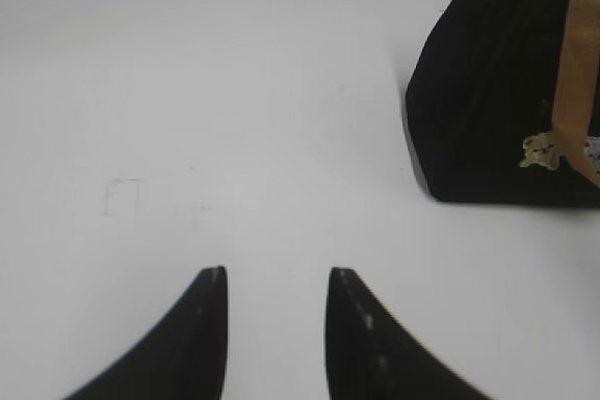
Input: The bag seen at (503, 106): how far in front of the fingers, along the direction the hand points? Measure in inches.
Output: 10.1
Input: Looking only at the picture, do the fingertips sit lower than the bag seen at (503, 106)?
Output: yes
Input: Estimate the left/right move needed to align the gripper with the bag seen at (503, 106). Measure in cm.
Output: right: 16.2
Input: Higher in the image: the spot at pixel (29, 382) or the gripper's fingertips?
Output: the gripper's fingertips
